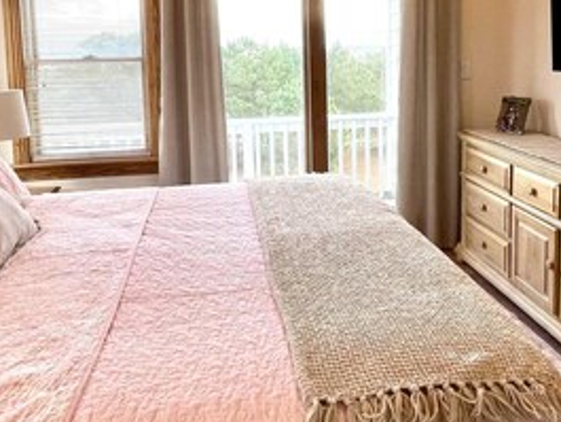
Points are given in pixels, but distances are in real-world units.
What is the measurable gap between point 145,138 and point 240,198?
1446mm

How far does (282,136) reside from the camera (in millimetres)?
3918

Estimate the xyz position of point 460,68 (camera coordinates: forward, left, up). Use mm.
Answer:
(3646, -1268, 1001)

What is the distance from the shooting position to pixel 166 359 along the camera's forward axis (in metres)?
1.35

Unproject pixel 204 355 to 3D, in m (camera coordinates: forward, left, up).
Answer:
(1.36, 0.17, -0.31)

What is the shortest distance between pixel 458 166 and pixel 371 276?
7.89 ft

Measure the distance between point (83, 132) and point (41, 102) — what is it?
33 cm

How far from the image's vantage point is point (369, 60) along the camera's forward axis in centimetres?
378

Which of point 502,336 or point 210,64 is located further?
point 210,64

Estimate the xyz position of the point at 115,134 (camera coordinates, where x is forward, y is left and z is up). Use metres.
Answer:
(3.73, 1.09, 0.54)

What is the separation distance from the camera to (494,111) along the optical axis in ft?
12.5

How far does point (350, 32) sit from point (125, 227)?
2.21 m

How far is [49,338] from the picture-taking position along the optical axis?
148cm

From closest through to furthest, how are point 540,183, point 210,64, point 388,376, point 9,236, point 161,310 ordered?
point 388,376
point 161,310
point 9,236
point 540,183
point 210,64

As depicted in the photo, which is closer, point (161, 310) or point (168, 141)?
point (161, 310)

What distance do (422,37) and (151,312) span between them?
2.75 meters

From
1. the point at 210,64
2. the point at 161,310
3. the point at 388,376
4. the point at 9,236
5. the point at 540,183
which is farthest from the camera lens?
the point at 210,64

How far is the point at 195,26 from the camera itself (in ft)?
11.1

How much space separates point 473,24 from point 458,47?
0.26m

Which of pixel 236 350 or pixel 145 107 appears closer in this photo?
pixel 236 350

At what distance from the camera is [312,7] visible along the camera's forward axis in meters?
3.52

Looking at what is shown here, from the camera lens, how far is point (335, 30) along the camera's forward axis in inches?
143

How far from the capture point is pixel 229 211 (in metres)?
2.40
